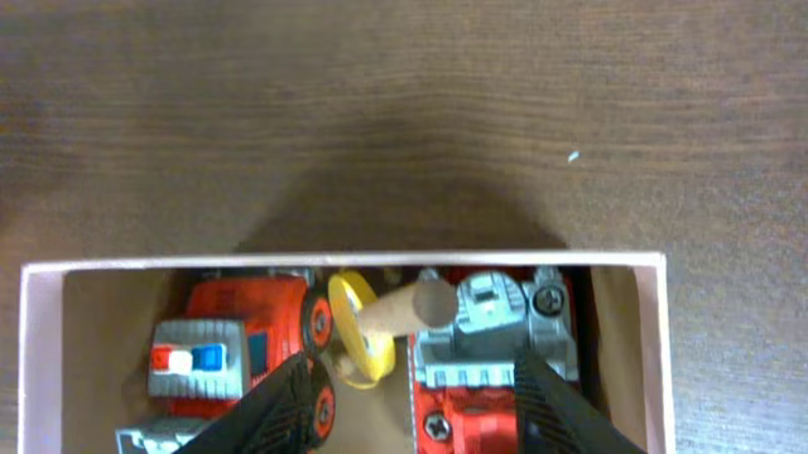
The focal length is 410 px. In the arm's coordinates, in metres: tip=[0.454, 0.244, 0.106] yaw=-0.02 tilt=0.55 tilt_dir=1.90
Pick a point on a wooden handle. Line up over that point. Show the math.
Wooden handle: pixel (417, 308)
Spot straight below the gripper: (429, 335)
Error right in the image ≈ 0.000 m
Error up in the image ≈ 0.013 m
Image right, in the arm's axes = (cos(yaw), sin(yaw)) = (cos(-0.02), sin(-0.02)) = (1.000, -0.020)
Image up, in the arm's axes = (-sin(yaw), cos(yaw)) = (0.020, 1.000)
Move = error right × image right + error up × image up = 0.000 × (1.000, -0.020) + 0.013 × (0.020, 1.000) = (0.000, 0.013) m
New position = tip + move = (0.454, 0.244) + (0.000, 0.013) = (0.454, 0.257) m
Distance to move = √(0.000² + 0.013²) = 0.013 m
Lined up before moving (within 0.02 m)? 0.013 < 0.02, so yes
